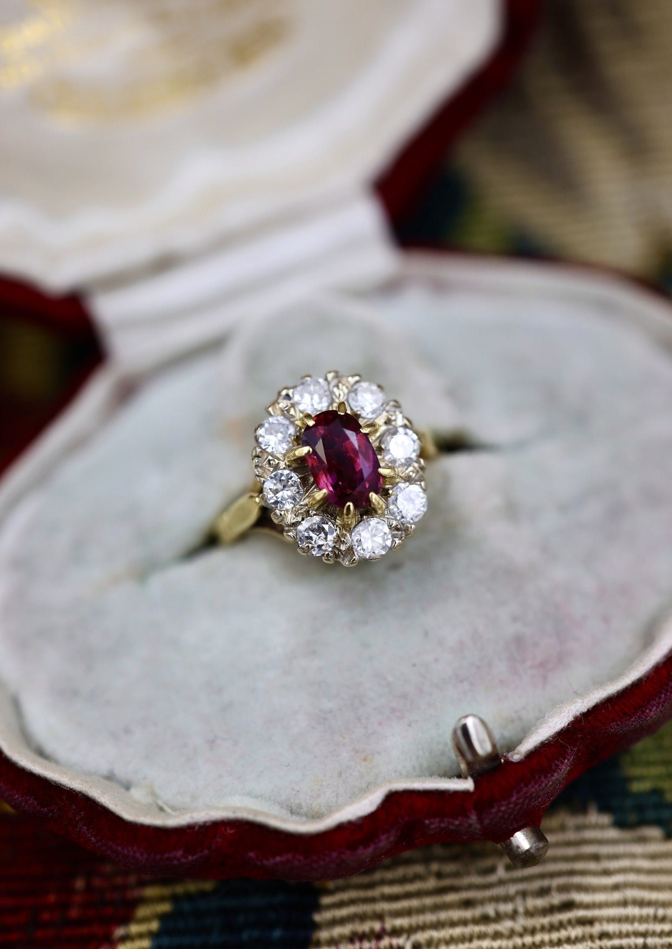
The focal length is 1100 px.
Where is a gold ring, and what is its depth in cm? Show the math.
Pixel: (334, 471)
Edge pixels: (216, 536), (412, 428)
Span in the image = √((412 − 216)² + (536 − 428)²) = 224 px
True span ≈ 1.5 cm
Distance = focal length × true span ÷ span in the image = 1100 × 1.5 ÷ 224 = 7.4 cm
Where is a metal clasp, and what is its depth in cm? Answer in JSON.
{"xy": [483, 762], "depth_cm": 6.4}
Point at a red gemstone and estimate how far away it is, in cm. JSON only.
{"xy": [342, 459], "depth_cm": 7.6}
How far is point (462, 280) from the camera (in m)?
0.10
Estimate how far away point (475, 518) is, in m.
0.08
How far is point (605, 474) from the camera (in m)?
0.08
